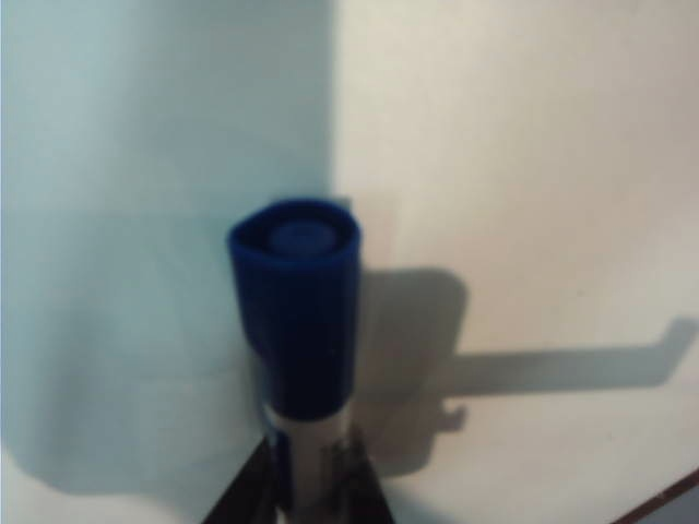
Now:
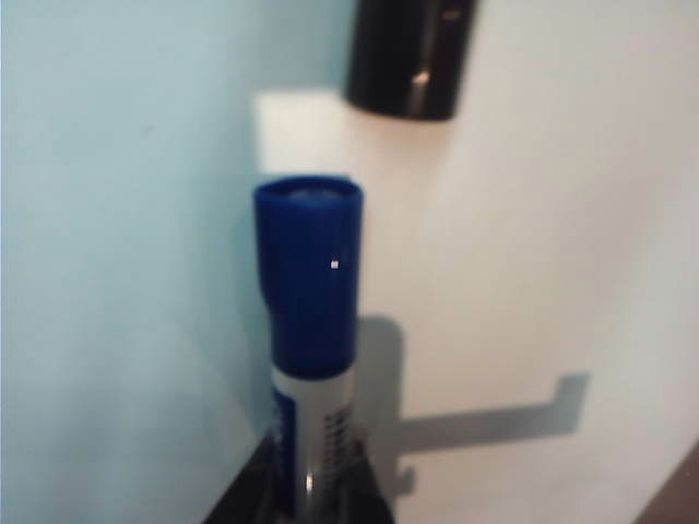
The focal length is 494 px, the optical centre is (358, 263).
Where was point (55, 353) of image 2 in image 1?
[64, 115]
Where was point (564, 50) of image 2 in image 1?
out of view
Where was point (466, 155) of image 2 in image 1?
out of view
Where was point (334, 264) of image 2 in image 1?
moved
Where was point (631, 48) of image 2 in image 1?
out of view
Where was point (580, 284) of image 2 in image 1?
out of view
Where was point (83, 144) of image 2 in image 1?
out of view
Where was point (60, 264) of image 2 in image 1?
out of view
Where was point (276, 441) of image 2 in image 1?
on the gripper
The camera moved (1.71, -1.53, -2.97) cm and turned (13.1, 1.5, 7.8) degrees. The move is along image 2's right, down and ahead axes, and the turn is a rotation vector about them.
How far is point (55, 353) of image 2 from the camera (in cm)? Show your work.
In image 1: (64, 115)
Lens distortion: small
Corrected for the turn = (64, 115) rotated by (-13.1, -1.5, -7.8) degrees = (46, 271)
Disparity in y = 271 − 353 = -82 px
Pixels from centre = 271 − 263 = 8 px
Depth = (focal length × move down − pixels from centre × move ahead) / disparity = (494 × (-1.53) − 8 × (-2.97)) / (-82) = (-755.82 − (-23.76)) / (-82) = -732.06 / (-82) = 8.9 cm
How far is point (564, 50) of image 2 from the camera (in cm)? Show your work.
In image 1: out of view, so can't triangulate
Estimated depth ≈ 8.2 cm
